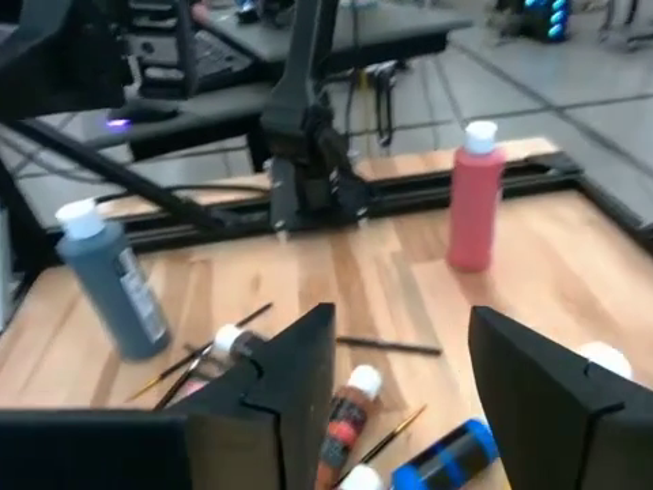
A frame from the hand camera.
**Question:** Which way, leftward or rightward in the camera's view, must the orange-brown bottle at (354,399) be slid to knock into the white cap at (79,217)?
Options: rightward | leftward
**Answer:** leftward

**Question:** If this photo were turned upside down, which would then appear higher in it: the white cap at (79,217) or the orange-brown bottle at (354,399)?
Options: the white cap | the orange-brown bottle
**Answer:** the orange-brown bottle

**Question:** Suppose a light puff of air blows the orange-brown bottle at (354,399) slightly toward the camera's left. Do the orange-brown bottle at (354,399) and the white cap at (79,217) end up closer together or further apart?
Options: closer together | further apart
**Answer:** closer together

